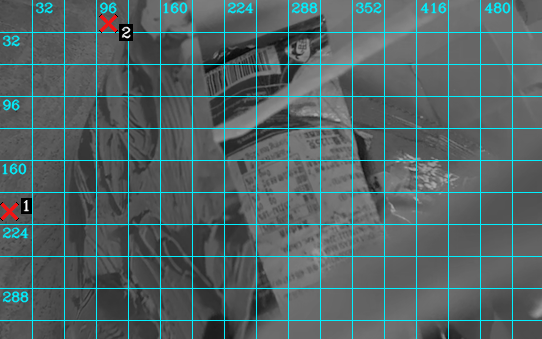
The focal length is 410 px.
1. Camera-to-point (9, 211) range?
Its depth is about 0.284 m.
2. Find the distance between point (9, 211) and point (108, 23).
Around 0.182 m.
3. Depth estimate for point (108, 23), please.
That's 0.366 m.
